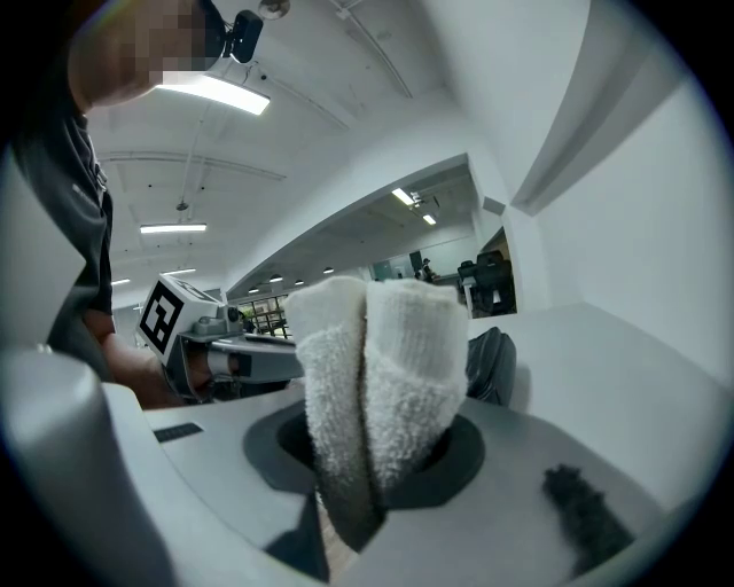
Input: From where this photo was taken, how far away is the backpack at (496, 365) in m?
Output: 0.25 m.
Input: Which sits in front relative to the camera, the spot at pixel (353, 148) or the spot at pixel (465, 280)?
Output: The spot at pixel (353, 148).
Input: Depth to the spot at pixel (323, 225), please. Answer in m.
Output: 2.57 m.
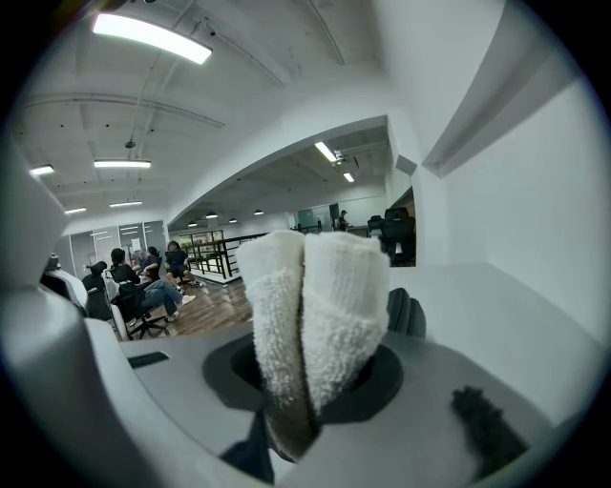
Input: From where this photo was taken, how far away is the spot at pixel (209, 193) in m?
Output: 2.93 m.
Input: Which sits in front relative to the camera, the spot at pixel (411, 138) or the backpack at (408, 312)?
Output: The backpack at (408, 312).
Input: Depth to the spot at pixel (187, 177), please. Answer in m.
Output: 3.27 m.
